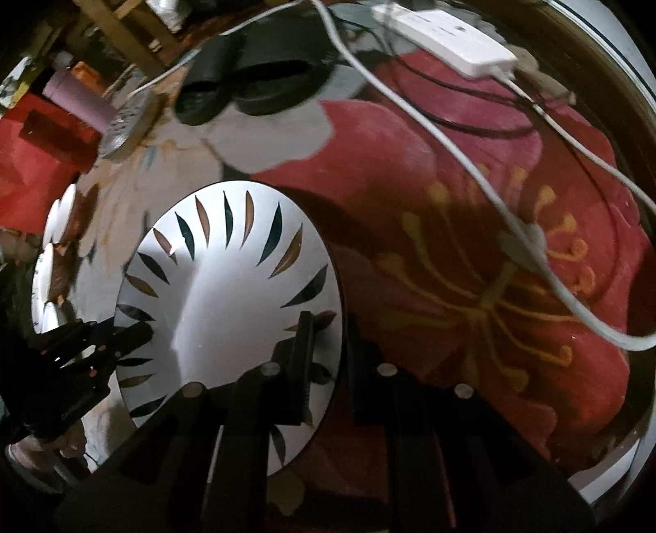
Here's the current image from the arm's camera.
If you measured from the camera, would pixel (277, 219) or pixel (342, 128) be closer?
pixel (277, 219)
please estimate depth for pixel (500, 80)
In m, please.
around 0.156 m
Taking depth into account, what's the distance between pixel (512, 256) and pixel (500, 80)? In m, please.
around 0.188 m
